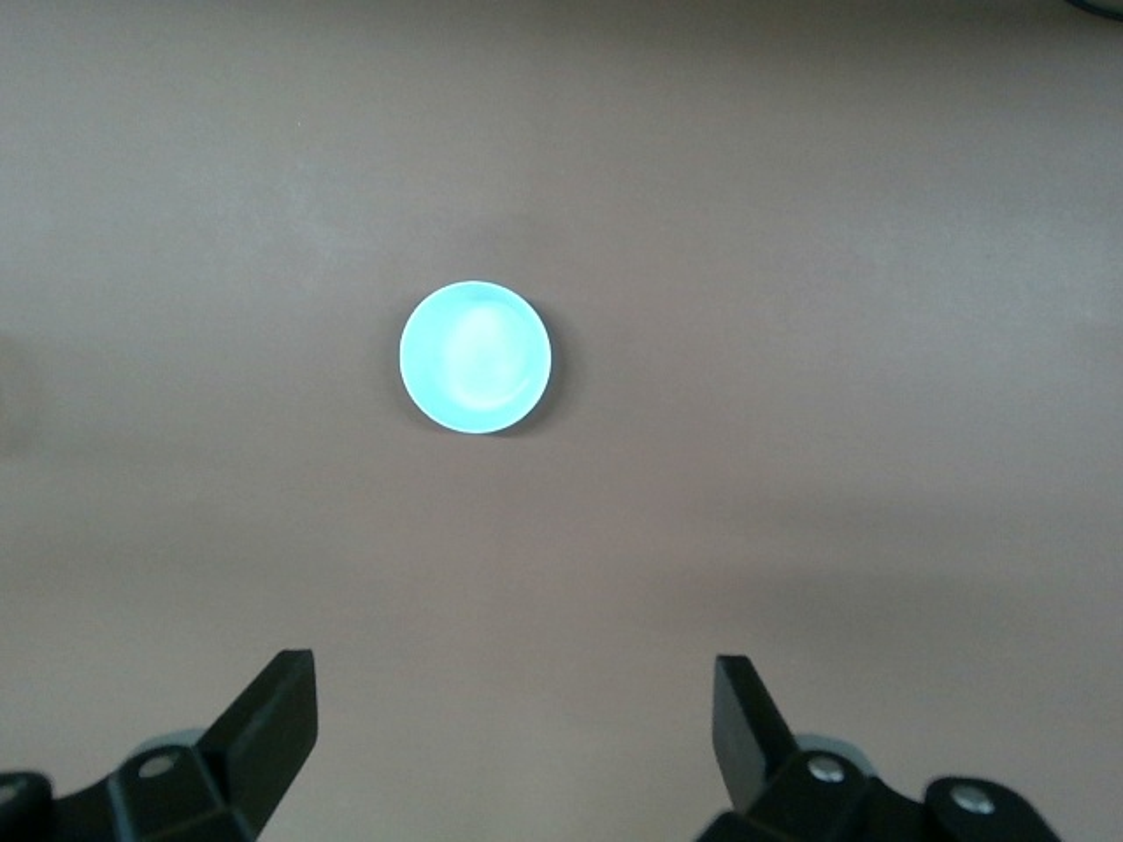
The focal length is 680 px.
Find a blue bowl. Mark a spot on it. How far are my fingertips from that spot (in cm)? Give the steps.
Where the fingertips would meet: pixel (521, 670), depth ≈ 16.4 cm
Blue bowl: pixel (478, 356), depth ≈ 57.7 cm
Ahead = object depth - fingertip depth = 57.7 - 16.4 = 41.3 cm
Right of the fingertips ≈ -6.4 cm
Down from the fingertips ≈ -11.6 cm
Total distance = √(ahead² + right² + down²) = √(41.3² + (-6.4)² + (-11.6)²) = 43.4 cm
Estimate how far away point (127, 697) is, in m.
0.632
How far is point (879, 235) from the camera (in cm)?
55.9
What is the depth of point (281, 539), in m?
0.608
